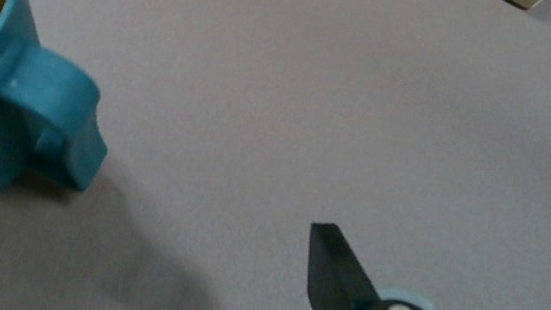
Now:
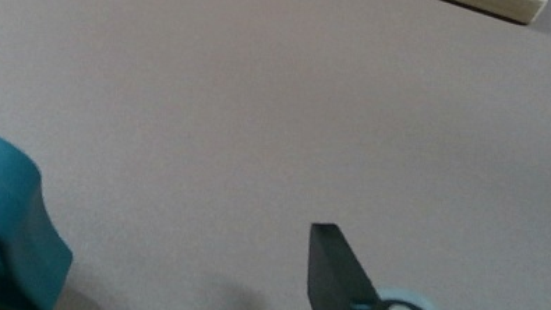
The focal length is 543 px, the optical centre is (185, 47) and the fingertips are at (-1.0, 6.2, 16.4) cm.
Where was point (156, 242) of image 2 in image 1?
[166, 142]
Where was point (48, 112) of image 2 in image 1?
[89, 18]
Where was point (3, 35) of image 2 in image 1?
out of view
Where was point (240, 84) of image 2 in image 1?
[260, 21]
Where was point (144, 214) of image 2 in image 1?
[159, 117]
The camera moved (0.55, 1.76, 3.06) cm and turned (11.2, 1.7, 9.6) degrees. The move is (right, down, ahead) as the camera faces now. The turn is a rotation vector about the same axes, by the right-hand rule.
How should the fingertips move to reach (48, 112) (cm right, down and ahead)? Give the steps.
In image 1: (89, 18)
Lens distortion: small
Without the rotation = (89, 18) rotated by (-11.2, -1.7, -9.6) degrees = (77, 143)
Parallax in y = 143 - 112 = 31 px
Pixels from centre = 143 - 47 = 96 px
Depth = (focal length * move down - pixels from centre * move ahead) / parallax = (543 * 1.76 - 96 * 3.06) / 31 = (955.68 - 293.76) / 31 = 661.92 / 31 = 21.4 cm
Right of the camera = (x - centre x) * depth / focal length = (48 - 185) * 21.4 / 543 = -5.4 cm
Down from the camera = (y - centre y) * depth / focal length = (112 - 47) * 21.4 / 543 = 2.6 cm
From the fingertips = (right, down, depth) - fingertips = (-5.4, 2.6, 21.4) - (-1.0, 6.2, 16.4) = (-4.4, -3.6, 5.0) cm
Is that point where the fingertips would close? no
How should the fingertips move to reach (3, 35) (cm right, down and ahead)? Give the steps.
In image 1: out of view, so can't triangulate
Estimated depth ≈ 24.8 cm
Right of the camera = (x - centre x) * depth / focal length = (3 - 185) * 24.8 / 543 = -8.3 cm
Down from the camera = (y - centre y) * depth / focal length = (35 - 47) * 24.8 / 543 = -0.5 cm
From the fingertips = (right, down, depth) - fingertips = (-8.3, -0.5, 24.8) - (-1.0, 6.2, 16.4) = (-7.3, -6.7, 8.4) cm
Is that point where the fingertips would close? no
